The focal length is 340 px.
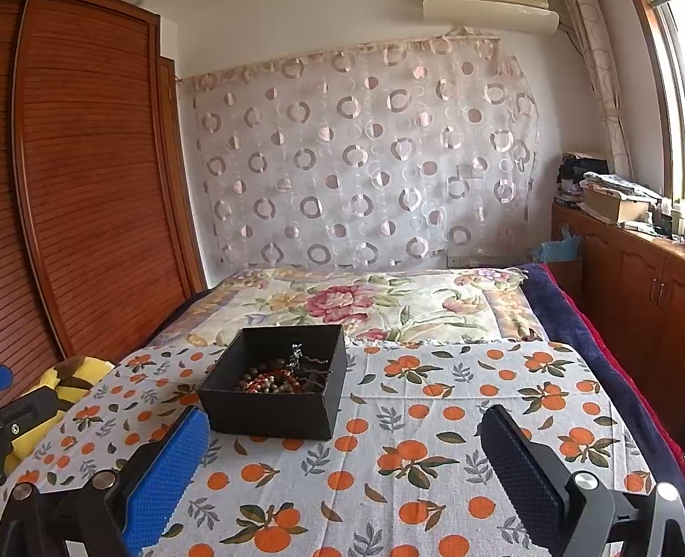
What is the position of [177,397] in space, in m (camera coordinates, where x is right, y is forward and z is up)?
(-0.210, 0.368, -0.145)

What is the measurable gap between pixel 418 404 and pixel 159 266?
1.26 meters

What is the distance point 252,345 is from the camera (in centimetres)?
40.0

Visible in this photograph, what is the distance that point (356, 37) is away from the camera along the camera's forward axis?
1.80m

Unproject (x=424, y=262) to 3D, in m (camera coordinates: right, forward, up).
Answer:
(0.550, 2.208, 0.110)

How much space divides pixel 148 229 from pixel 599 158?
2.46 m

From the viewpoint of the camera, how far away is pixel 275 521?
0.20 meters

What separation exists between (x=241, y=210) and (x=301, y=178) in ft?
1.60

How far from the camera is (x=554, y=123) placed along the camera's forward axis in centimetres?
172.9

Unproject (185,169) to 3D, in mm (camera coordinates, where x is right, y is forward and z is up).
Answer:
(-1153, 2213, 832)

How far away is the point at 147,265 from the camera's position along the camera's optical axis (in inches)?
45.76

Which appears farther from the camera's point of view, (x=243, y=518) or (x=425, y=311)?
(x=425, y=311)

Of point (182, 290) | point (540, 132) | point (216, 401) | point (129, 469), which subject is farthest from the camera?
point (540, 132)

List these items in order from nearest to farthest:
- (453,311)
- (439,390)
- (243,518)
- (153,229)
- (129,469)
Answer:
(129,469) → (243,518) → (439,390) → (453,311) → (153,229)

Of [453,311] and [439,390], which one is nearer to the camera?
[439,390]

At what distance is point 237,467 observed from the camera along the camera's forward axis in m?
0.26

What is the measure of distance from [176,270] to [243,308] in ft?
1.30

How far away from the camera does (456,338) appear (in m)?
0.92

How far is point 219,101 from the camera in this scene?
79.73 inches

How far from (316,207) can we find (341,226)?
207 millimetres

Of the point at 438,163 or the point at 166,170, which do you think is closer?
the point at 166,170

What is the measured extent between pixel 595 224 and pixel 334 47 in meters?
1.89

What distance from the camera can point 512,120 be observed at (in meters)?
1.78
